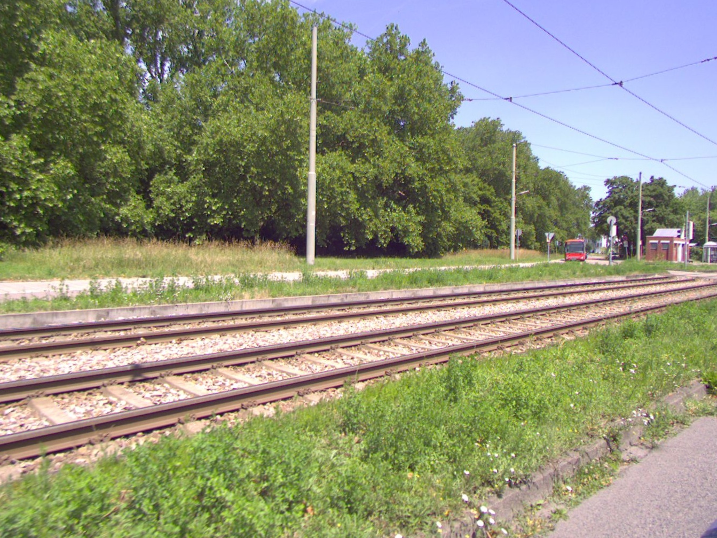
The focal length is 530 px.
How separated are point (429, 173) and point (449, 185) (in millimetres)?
2511

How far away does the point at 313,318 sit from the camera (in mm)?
9301

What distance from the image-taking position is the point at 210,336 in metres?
7.60

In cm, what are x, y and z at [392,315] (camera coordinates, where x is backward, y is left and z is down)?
(-1071, -67, 89)

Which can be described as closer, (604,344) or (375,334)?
(604,344)

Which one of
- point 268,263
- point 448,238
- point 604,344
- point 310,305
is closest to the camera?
point 604,344

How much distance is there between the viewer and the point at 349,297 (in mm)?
13310

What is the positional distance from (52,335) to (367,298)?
26.0 ft

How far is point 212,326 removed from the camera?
7.71 m

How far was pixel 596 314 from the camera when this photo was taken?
12650mm

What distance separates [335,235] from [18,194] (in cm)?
4107

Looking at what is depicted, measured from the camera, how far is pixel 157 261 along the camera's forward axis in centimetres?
1652

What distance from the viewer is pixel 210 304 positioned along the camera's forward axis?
10.3m

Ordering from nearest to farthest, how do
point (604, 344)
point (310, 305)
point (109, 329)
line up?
point (604, 344) → point (109, 329) → point (310, 305)

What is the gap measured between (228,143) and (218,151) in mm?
1000

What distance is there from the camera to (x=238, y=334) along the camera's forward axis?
7.99 meters

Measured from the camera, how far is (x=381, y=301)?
13.0 metres

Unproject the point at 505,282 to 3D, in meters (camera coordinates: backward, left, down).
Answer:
(-19.36, -5.19, 0.45)

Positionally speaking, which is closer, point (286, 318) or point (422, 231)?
point (286, 318)

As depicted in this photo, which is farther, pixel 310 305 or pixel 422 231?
pixel 422 231

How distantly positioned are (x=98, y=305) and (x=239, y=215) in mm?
31676

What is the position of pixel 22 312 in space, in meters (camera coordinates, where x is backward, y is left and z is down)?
(-7.98, 5.31, 0.66)

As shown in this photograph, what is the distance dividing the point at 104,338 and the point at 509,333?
257 inches
